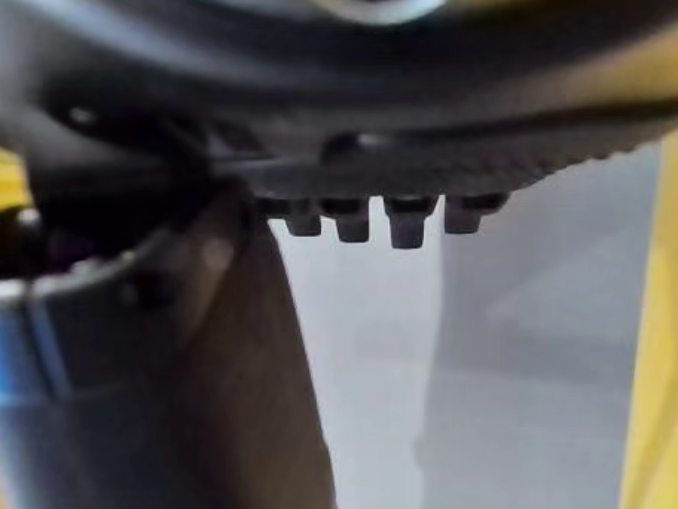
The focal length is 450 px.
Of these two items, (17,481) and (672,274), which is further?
(672,274)

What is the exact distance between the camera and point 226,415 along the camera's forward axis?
0.06m

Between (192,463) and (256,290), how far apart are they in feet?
0.08

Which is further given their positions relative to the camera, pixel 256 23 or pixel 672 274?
pixel 672 274

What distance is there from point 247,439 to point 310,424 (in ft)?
0.06

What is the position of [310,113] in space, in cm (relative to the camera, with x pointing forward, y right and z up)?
(5.4, -0.3, 1.7)

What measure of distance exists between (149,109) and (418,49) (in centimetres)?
3.2

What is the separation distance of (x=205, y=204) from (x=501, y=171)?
4.1 centimetres

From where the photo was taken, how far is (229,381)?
2.45 inches

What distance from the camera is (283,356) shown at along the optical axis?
75 millimetres

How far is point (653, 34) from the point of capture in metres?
0.05

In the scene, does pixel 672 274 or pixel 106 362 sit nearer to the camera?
pixel 106 362

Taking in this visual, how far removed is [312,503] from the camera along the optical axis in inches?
3.09

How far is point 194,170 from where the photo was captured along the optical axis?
6.1 cm

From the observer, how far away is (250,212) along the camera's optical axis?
70 mm

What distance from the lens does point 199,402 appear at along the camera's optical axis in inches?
2.25

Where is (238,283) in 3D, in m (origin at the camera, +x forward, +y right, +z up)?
(0.065, -0.015, -0.004)

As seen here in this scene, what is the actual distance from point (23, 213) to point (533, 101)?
0.07m

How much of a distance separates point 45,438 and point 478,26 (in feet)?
0.22

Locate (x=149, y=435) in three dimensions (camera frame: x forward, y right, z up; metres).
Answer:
(0.054, -0.023, -0.022)

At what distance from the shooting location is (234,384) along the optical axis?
0.06 m
